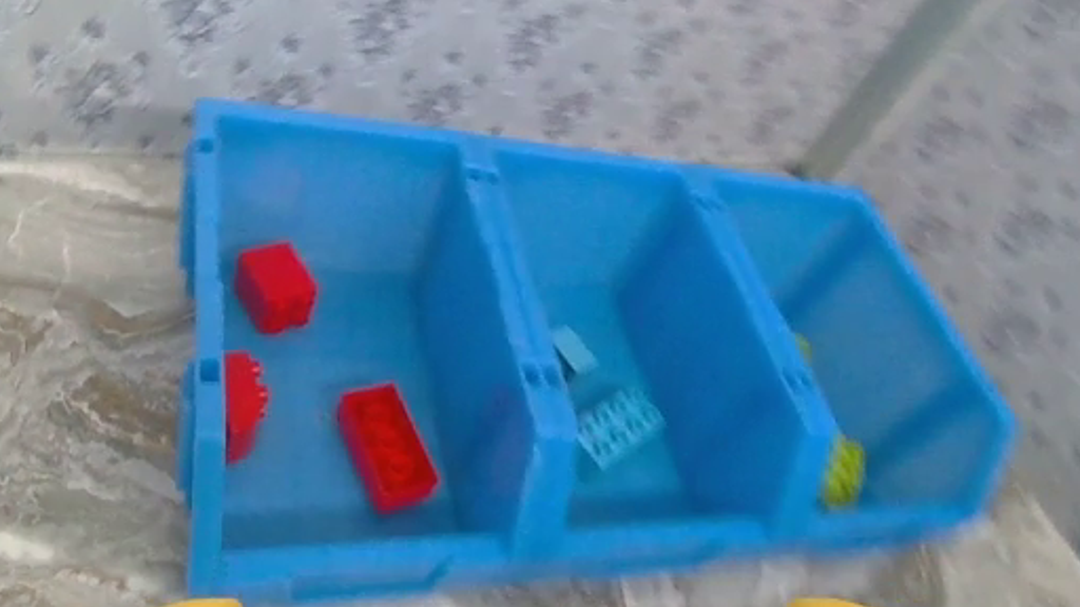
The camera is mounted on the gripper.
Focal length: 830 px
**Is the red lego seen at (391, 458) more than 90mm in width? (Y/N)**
N

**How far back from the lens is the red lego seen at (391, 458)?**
432mm

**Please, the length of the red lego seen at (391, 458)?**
69mm

